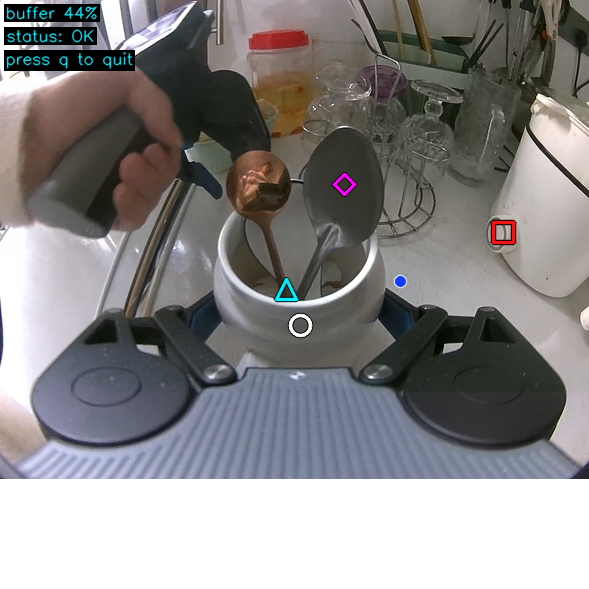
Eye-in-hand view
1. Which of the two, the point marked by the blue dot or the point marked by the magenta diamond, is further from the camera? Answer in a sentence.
Comparing the point marked by the magenta diamond and the point marked by the blue dot, the more distant object is the point marked by the blue dot.
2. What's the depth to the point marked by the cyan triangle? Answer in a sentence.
The image puts the point marked by the cyan triangle at a depth of 12.1 centimetres.
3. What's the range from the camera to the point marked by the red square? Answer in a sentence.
Seen from the camera, the point marked by the red square lies at a depth of 22.1 centimetres.
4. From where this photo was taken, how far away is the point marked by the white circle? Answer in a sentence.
In camera coordinates, the point marked by the white circle has a depth of 9.0 centimetres.
